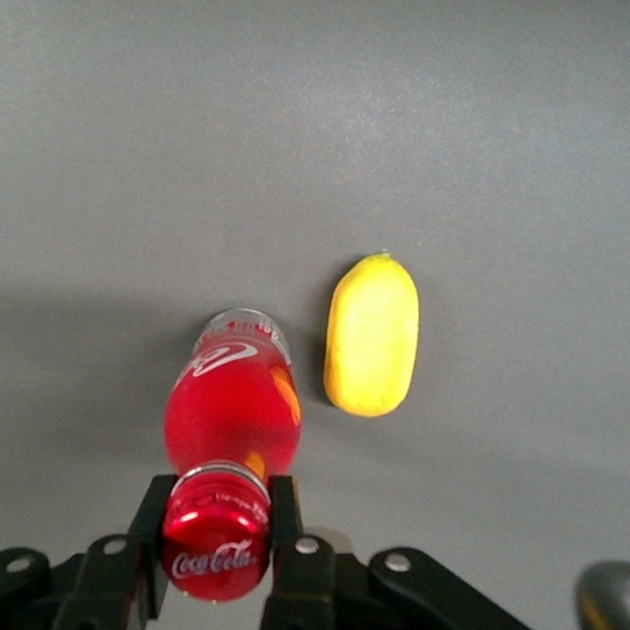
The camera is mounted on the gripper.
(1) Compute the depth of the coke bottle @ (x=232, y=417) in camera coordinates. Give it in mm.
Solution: 168 mm
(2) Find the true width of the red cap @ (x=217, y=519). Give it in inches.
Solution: 1.0 in
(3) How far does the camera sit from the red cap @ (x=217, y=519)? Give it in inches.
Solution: 4.6 in
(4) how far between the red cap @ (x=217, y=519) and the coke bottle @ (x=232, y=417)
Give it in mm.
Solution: 52 mm
